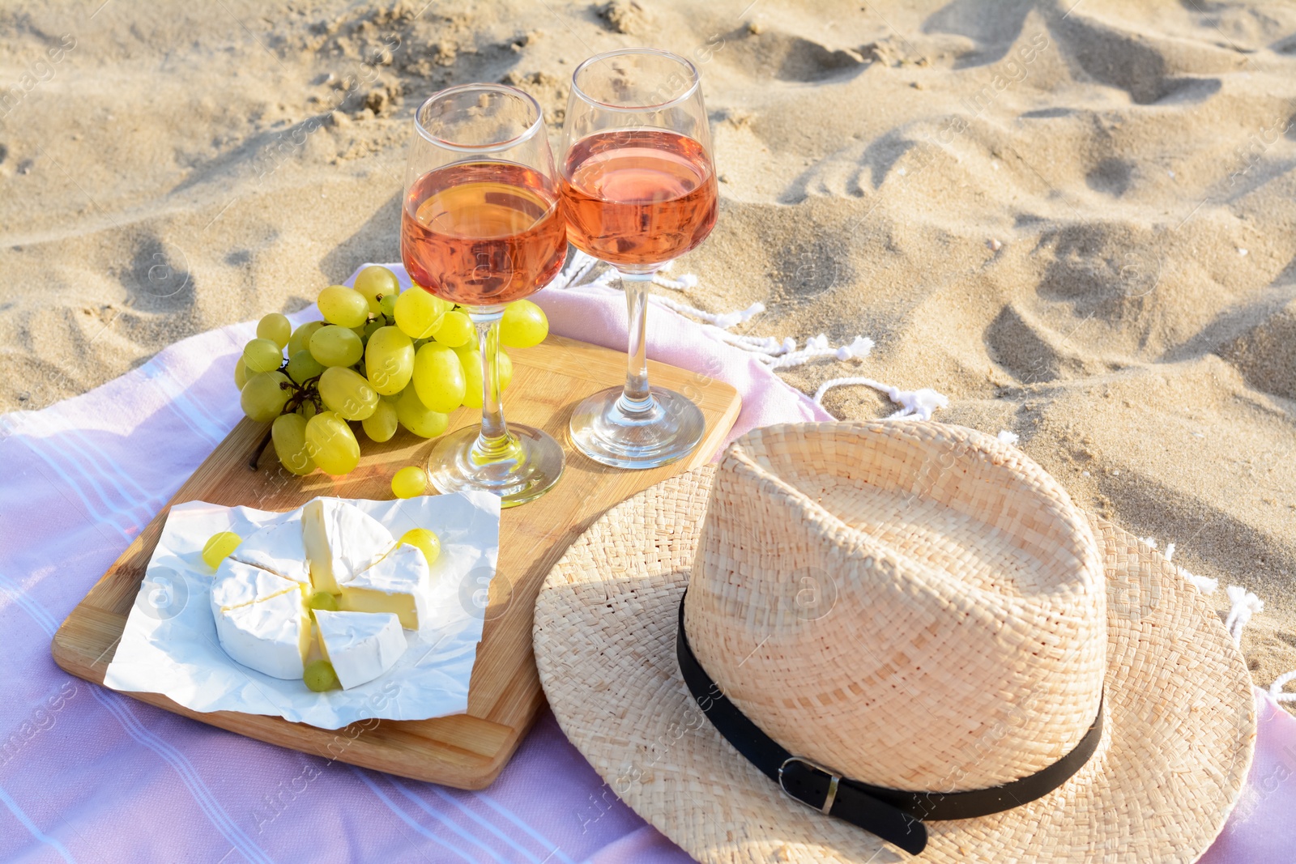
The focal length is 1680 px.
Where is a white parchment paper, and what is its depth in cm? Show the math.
Location: (224, 683)
Endpoints: (120, 644), (485, 602)
Span in pixels = sqrt((485 - 120)^2 + (644 - 602)^2) = 367 px
Physical span: about 16.2 cm
Depth = focal length * physical span / span in pixels = 1680 * 16.2 / 367 = 74.2 cm
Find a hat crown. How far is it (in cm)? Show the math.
Location: (900, 602)
Endpoints: (709, 516), (1098, 691)
Span in pixels = sqrt((1098 - 709)^2 + (691 - 516)^2) = 427 px
Physical span: about 16.9 cm
Depth = focal length * physical span / span in pixels = 1680 * 16.9 / 427 = 66.5 cm
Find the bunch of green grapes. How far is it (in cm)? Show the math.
Location: (369, 368)
Endpoints: (243, 407), (546, 319)
Span in pixels = sqrt((546 - 243)^2 + (407 - 319)^2) = 316 px
Physical span: about 16.0 cm
Depth = focal length * physical span / span in pixels = 1680 * 16.0 / 316 = 85.1 cm
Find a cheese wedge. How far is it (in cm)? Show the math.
Location: (269, 634)
Endpoints: (217, 630), (311, 637)
Span in pixels = sqrt((311 - 217)^2 + (637 - 630)^2) = 94 px
Physical span: about 4.1 cm
Depth = focal length * physical span / span in pixels = 1680 * 4.1 / 94 = 73.3 cm
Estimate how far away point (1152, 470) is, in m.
0.97
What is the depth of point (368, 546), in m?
0.76
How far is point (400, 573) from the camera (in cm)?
74.4
